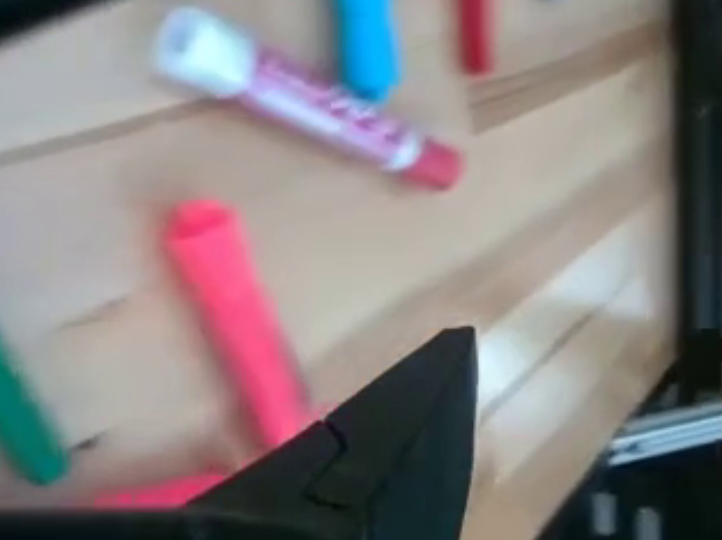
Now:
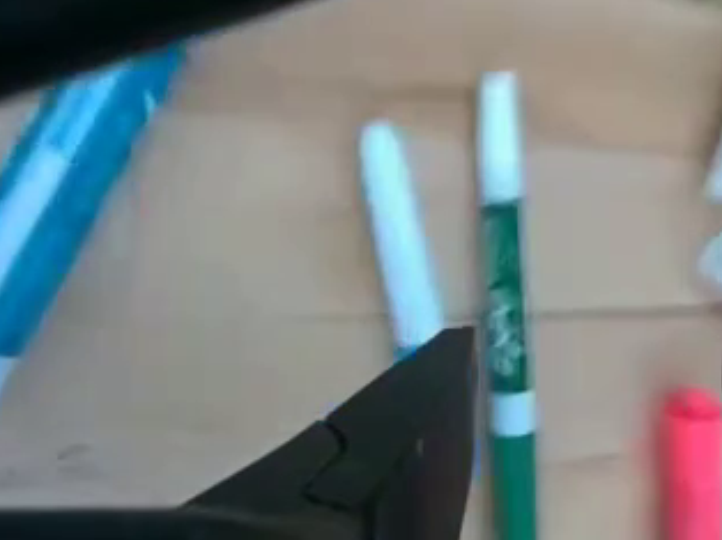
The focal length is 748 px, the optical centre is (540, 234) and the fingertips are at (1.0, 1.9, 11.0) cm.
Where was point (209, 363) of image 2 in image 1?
out of view
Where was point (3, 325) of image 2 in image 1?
out of view
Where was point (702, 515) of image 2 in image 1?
[246, 319]
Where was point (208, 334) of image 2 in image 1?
out of view
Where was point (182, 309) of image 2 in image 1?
out of view
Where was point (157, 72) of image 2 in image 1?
out of view
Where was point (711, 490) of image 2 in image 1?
[246, 294]
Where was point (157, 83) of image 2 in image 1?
out of view
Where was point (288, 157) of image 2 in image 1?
out of view
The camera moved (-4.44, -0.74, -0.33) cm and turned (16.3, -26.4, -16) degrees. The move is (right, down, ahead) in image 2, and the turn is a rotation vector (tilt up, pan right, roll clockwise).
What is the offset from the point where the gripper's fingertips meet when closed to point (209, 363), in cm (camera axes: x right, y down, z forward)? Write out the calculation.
In image 1: out of view, so can't triangulate
Depth by eye ≈ 16.0 cm
Right of the camera = (x − centre x) × depth ÷ focal length = (209 − 540) × 16.0 ÷ 748 = -7.1 cm
Down from the camera = (y − centre y) × depth ÷ focal length = (363 − 234) × 16.0 ÷ 748 = 2.8 cm
From the fingertips = (right, down, depth) − fingertips = (-7.1, 2.8, 16.0) − (1.0, 1.9, 11.0) = (-8.1, 0.9, 5.0) cm
If I closed now, would that point be between the fingertips? no
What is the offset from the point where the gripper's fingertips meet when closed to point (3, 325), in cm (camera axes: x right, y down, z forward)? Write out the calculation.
In image 1: out of view, so can't triangulate
Depth by eye ≈ 12.8 cm
Right of the camera = (x − centre x) × depth ÷ focal length = (3 − 540) × 12.8 ÷ 748 = -9.2 cm
Down from the camera = (y − centre y) × depth ÷ focal length = (325 − 234) × 12.8 ÷ 748 = 1.6 cm
From the fingertips = (right, down, depth) − fingertips = (-9.2, 1.6, 12.8) − (1.0, 1.9, 11.0) = (-10.2, -0.3, 1.8) cm
If I closed now, would that point be between the fingertips? no
